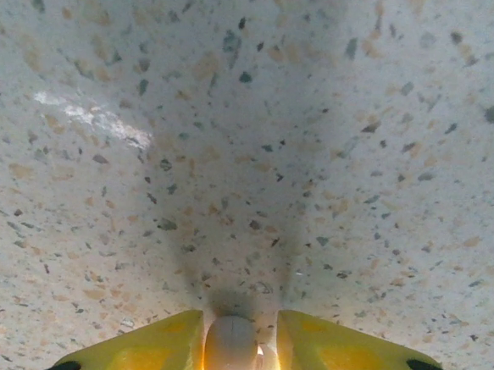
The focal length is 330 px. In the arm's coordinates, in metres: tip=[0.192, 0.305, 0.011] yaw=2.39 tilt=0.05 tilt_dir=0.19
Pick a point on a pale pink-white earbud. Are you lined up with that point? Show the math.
Pale pink-white earbud: pixel (230, 351)
Where the gripper would land: (240, 327)
Gap right in the image ≈ -0.003 m
Gap up in the image ≈ 0.000 m
Image right, in the arm's axes = (cos(yaw), sin(yaw)) = (cos(2.39), sin(2.39)) = (-0.731, 0.683)
Image up, in the arm's axes = (-sin(yaw), cos(yaw)) = (-0.683, -0.731)
Move = gap right · image right + gap up · image up = -0.003 · (-0.731, 0.683) + 0.000 · (-0.683, -0.731) = (0.002, -0.002) m
New position = tip + move = (0.192, 0.305) + (0.002, -0.002) = (0.194, 0.303) m
Distance to move = √(0.002² + (-0.002)²) = 0.003 m
Lined up (within 0.02 m)? 0.003 < 0.02, so yes
